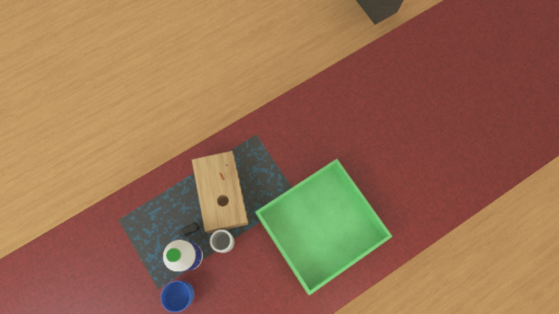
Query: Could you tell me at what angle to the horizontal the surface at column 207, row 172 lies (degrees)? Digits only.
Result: 0
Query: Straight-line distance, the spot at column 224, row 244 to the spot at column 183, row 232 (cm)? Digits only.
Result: 10.8
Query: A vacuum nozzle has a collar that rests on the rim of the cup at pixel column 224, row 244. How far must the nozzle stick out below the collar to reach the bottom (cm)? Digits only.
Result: 7.5
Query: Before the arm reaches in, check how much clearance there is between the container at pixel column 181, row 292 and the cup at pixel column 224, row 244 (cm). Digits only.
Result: 10.4
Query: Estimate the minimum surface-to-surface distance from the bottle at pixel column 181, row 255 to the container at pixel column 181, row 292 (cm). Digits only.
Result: 2.5
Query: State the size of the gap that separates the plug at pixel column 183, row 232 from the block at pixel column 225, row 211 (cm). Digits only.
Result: 2.0
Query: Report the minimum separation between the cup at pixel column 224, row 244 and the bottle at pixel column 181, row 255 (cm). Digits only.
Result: 3.4
